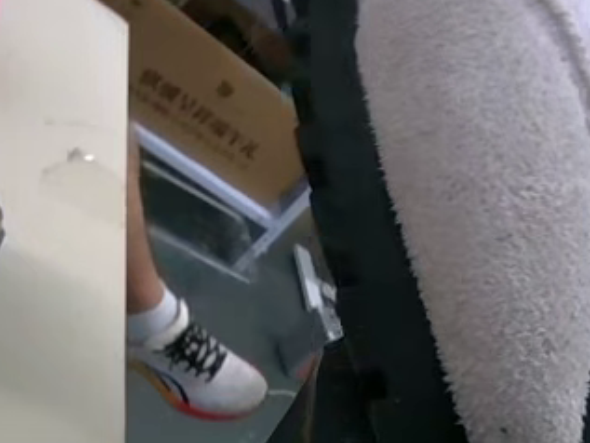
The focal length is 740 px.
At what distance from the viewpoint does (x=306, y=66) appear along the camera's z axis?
8.3 cm

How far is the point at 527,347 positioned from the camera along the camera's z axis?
6.0cm

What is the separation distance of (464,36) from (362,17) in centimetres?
1.3

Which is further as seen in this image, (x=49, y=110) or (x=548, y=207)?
(x=49, y=110)

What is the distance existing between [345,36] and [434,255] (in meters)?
0.030

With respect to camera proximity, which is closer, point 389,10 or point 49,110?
point 389,10

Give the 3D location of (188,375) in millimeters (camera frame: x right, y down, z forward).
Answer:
(-144, 211, 1008)

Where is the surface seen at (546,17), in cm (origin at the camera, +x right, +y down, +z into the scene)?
(2.6, -2.1, 7.5)

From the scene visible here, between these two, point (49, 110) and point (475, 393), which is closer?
point (475, 393)

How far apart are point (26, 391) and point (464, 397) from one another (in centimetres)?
32.2

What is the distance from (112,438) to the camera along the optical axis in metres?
0.362

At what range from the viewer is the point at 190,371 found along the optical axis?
1.006 metres

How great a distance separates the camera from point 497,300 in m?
0.061

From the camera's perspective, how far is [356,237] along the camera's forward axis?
0.230ft

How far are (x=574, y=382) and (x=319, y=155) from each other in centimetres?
3.4

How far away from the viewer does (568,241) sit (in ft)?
0.206

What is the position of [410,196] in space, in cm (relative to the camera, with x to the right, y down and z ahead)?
(1.1, -0.2, 6.8)

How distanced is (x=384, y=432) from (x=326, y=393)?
0.036 feet

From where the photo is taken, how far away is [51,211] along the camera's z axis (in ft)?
1.495

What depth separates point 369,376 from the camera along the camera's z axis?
6.7cm
